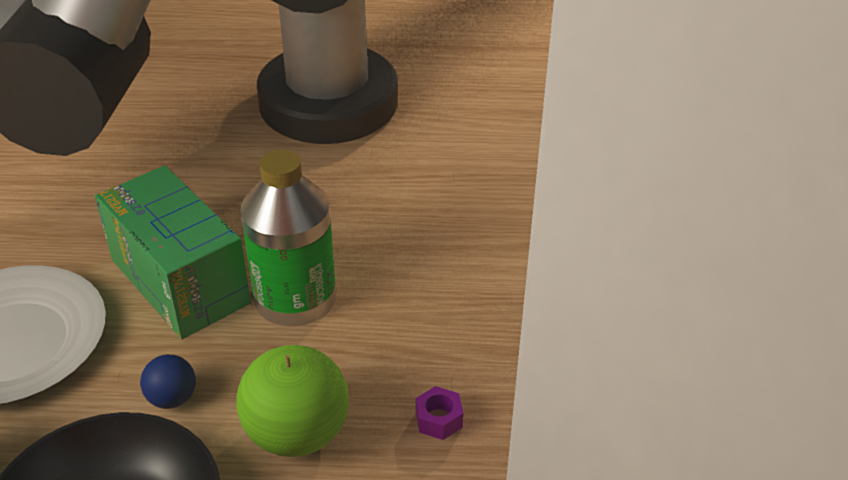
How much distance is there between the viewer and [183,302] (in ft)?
2.55

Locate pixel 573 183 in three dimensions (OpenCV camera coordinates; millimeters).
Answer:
(53, -20, 357)

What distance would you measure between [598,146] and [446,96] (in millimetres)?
736

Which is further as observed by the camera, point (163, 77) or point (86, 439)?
point (163, 77)

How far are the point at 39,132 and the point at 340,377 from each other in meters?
0.34

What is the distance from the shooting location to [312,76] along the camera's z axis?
97.6 centimetres

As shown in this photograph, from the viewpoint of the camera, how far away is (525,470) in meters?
0.48

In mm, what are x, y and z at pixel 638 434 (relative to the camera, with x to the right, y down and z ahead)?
(78, 71, 369)

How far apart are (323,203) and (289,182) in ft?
0.12

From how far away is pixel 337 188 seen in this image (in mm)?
944

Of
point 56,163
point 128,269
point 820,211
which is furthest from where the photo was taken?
point 56,163

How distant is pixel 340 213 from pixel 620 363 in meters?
0.57

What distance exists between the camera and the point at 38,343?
2.595ft

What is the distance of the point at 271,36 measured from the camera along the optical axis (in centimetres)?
114.9

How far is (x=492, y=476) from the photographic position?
70.5cm

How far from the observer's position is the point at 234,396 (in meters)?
0.76

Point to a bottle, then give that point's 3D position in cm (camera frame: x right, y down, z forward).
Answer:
[289,243], at (-10.0, 0.3, 75.3)

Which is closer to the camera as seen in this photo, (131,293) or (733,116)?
(733,116)

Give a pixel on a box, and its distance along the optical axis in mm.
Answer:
[174,250], 770 mm
